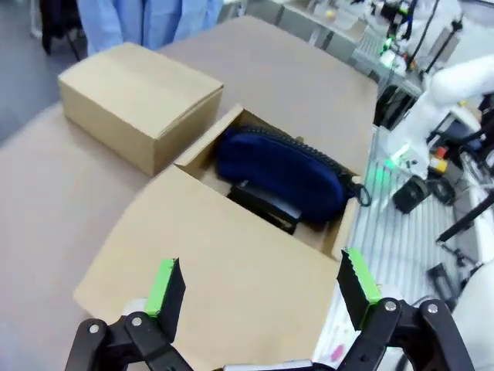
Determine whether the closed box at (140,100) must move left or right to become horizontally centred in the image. right
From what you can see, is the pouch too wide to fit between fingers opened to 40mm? Yes
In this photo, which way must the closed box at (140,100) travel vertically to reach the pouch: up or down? down
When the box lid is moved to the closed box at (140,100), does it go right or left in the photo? left
